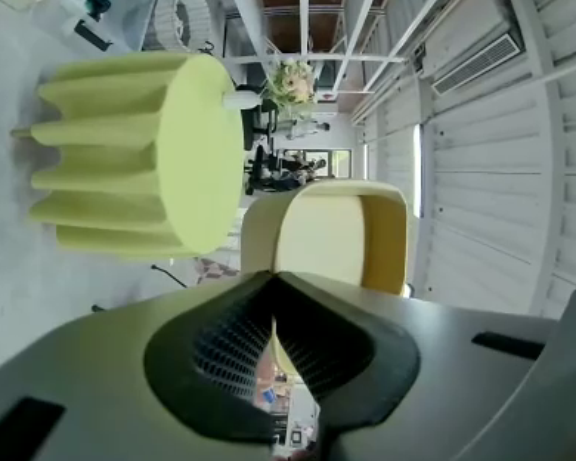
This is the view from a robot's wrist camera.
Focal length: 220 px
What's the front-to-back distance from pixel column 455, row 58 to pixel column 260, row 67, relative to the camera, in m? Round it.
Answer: Pixel column 260, row 67 is farther by 0.9m.
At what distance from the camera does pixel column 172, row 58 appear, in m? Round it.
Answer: Around 0.4m.
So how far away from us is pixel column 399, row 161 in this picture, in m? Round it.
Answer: Estimated at 4.2m.
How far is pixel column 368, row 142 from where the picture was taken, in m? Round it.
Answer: I'd say 5.1m.
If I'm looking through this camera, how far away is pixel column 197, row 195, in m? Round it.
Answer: Estimated at 0.6m.
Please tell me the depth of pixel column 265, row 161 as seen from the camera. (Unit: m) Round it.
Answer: Roughly 2.8m.
